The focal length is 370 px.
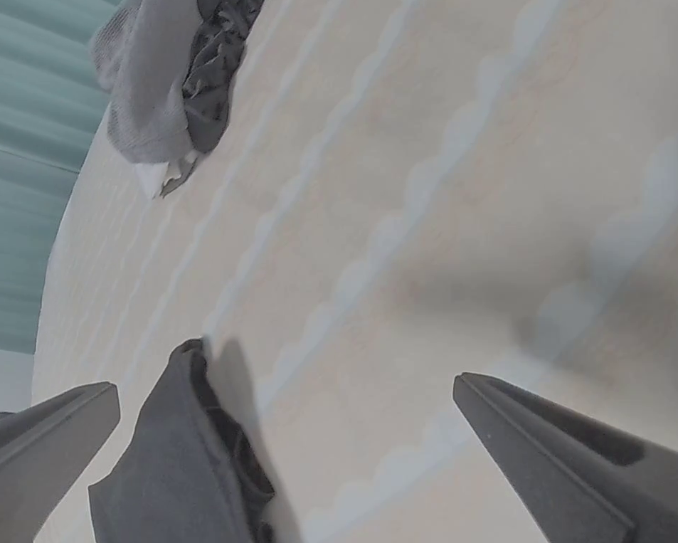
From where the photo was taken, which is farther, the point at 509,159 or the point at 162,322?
the point at 162,322

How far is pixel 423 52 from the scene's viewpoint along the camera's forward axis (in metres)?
0.162

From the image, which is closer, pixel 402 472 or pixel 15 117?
pixel 402 472

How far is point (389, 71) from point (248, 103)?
5.81 inches

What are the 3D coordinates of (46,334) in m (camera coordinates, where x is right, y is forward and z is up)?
(-0.911, 0.961, -0.239)

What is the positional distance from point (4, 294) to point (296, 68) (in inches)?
97.30

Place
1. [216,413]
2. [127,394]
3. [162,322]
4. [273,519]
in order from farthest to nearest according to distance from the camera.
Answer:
[127,394] > [162,322] > [216,413] > [273,519]

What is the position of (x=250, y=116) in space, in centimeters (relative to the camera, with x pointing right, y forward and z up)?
(-6.8, 26.9, 12.2)

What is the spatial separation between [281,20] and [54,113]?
5.038 ft

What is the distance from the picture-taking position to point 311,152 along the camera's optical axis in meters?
0.210

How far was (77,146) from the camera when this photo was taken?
1.334 metres

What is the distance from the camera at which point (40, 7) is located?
85.5 centimetres

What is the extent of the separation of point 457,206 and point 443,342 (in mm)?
53

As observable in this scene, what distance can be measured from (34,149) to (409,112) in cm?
180.0

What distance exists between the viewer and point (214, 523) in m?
0.190

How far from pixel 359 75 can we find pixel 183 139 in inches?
6.94

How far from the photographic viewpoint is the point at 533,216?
4.87 inches

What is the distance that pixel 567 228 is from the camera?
0.378ft

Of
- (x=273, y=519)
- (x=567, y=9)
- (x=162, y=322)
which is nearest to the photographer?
(x=567, y=9)

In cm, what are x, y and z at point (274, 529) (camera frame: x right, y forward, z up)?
(-2.9, 18.1, -14.0)

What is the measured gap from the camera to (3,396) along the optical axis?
1824 millimetres

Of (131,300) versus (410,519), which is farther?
(131,300)

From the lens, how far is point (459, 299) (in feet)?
0.457
